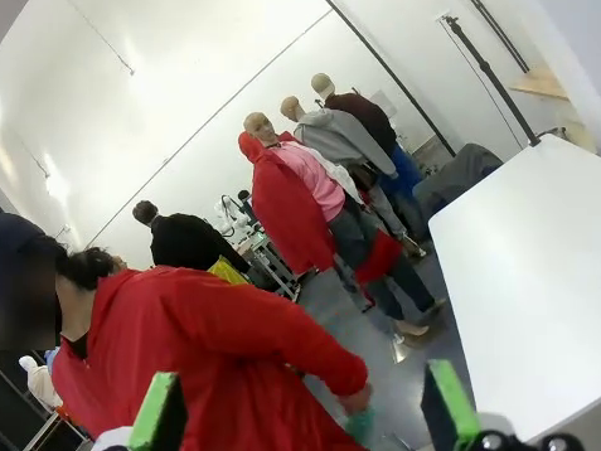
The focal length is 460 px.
Operator: Next: the point at [505, 403] or the point at [122, 11], which is closer to the camera?
Robot: point at [505, 403]
Operator: Which sits further from the lens, the point at [372, 79] or the point at [110, 134]?
Robot: point at [110, 134]
Operator: Nearer to camera: the point at [471, 287], or the point at [77, 17]?
Robot: point at [471, 287]
Operator: How far into the scene is the point at [567, 209], counting from the camera? Measure in meters. Just the number.
Robot: 1.03
Operator: how far is it the point at [110, 134] to the point at [567, 209]
Measure in meters. Just the number.
Robot: 5.39
